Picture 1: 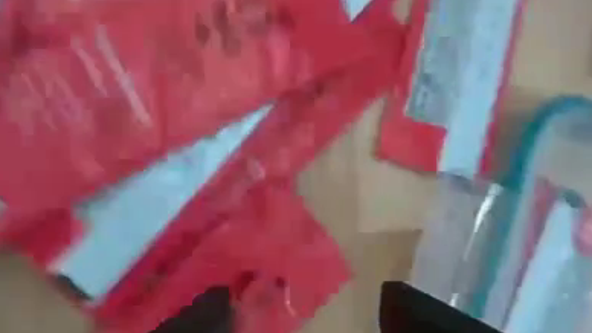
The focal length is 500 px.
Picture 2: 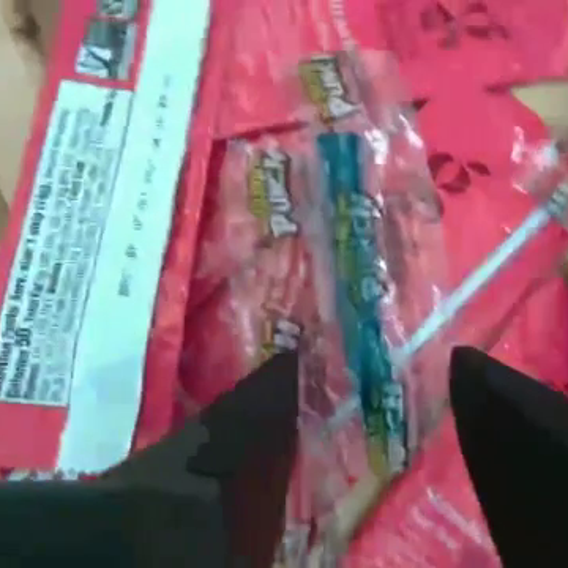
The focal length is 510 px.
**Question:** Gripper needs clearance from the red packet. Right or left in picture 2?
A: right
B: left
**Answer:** A

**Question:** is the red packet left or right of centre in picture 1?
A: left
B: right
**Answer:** B

